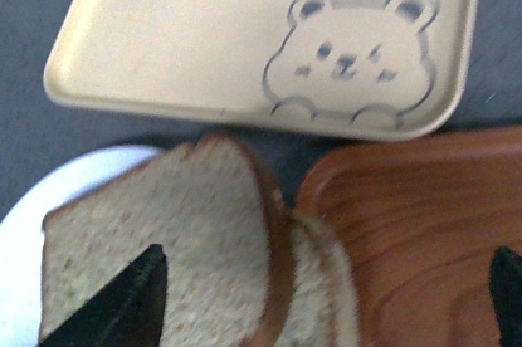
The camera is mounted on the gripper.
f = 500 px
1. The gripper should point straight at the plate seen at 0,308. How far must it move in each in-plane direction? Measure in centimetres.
Shift 18.5 cm left and 17.2 cm down.
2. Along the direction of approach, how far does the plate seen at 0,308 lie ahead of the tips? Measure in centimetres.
14.1 cm forward.
